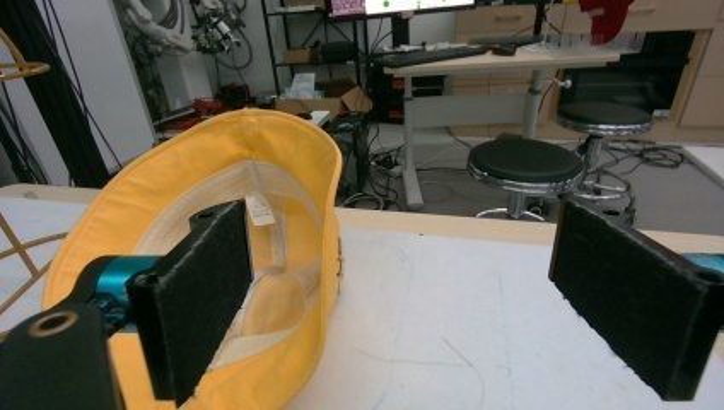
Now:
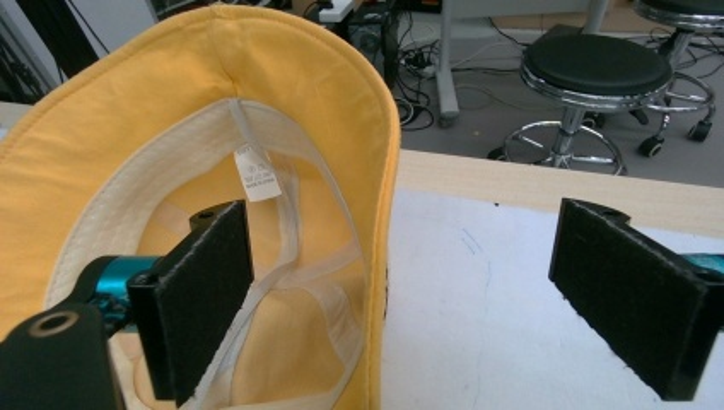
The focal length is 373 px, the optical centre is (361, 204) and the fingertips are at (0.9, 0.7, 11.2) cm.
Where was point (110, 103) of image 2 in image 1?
[175, 161]
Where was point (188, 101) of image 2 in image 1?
[222, 161]
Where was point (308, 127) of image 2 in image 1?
[294, 172]
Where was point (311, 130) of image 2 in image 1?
[296, 174]
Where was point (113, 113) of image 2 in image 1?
[176, 167]
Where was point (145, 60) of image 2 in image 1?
[199, 138]
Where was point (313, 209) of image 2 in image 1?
[295, 236]
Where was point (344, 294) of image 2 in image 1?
[315, 280]
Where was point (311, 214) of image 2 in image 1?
[294, 240]
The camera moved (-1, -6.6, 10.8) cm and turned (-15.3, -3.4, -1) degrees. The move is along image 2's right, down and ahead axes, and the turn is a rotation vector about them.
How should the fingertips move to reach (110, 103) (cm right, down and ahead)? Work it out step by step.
Match in image 1: (175, 161)
Lens distortion: small
Without the rotation = (175, 161) rotated by (15.3, 3.4, 1) degrees = (192, 54)
Parallax in x = 192 - 110 = 82 px
Pixels from centre = 192 - 361 = -169 px
Depth = (focal length * move right - pixels from centre * move ahead) / parallax = (373 * (-1) - (-169) * 10.8) / 82 = (-373 - (-1825.2)) / 82 = 1452.2 / 82 = 17.7 cm
Right of the camera: about -12.1 cm
Down from the camera: about -4.9 cm
Offset = (right, down, depth) - fingertips = (-12.1, -4.9, 17.7) - (0.9, 0.7, 11.2) = (-13.0, -5.6, 6.5) cm
Between the fingers? no
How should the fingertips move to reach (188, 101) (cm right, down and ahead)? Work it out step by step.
Match in image 1: (222, 161)
Lens distortion: small
Without the rotation = (222, 161) rotated by (15.3, 3.4, 1) degrees = (240, 54)
Parallax in x = 240 - 188 = 52 px
Pixels from centre = 240 - 361 = -121 px
Depth = (focal length * move right - pixels from centre * move ahead) / parallax = (373 * (-1) - (-121) * 10.8) / 52 = (-373 - (-1306.8)) / 52 = 933.8 / 52 = 18.0 cm
Right of the camera = (x - centre x) * depth / focal length = (188 - 361) * 18.0 / 373 = -8.3 cm
Down from the camera = (y - centre y) * depth / focal length = (101 - 204) * 18.0 / 373 = -5.0 cm
Offset = (right, down, depth) - fingertips = (-8.3, -5.0, 18.0) - (0.9, 0.7, 11.2) = (-9.2, -5.7, 6.8) cm
Between the fingers? no
